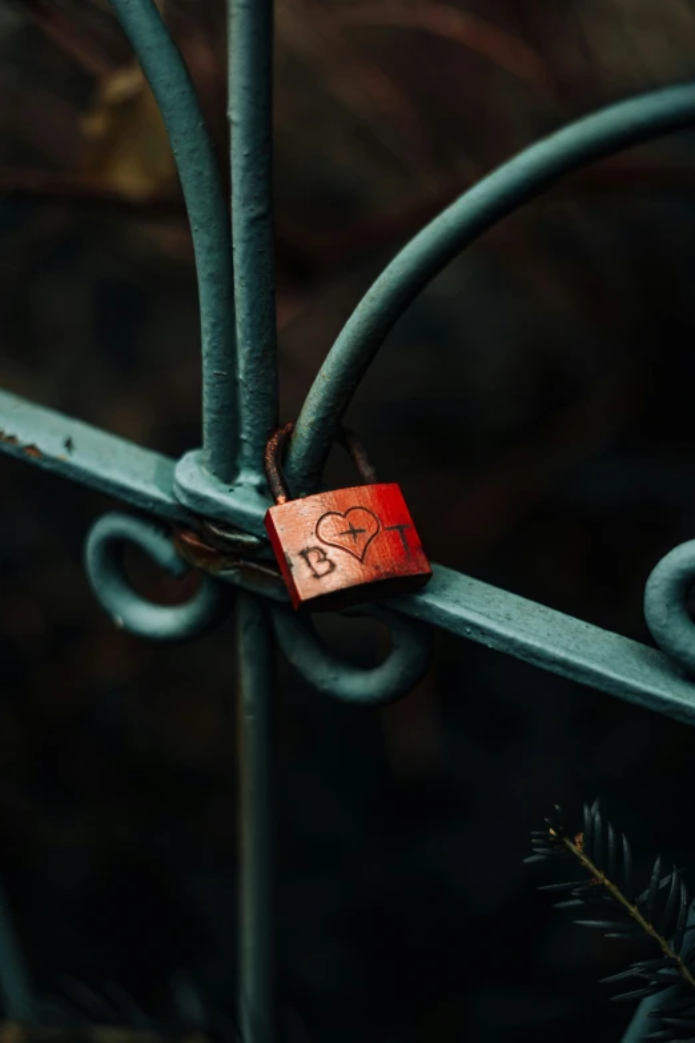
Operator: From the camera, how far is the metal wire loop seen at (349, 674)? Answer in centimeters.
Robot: around 39.0 cm
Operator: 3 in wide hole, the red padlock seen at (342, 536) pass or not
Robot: yep
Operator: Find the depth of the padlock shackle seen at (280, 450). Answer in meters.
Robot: around 0.373 m
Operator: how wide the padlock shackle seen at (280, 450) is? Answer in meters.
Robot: around 0.027 m
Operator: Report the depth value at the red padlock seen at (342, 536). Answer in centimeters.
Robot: around 36.2 cm
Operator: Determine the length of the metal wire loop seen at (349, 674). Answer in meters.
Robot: around 0.041 m
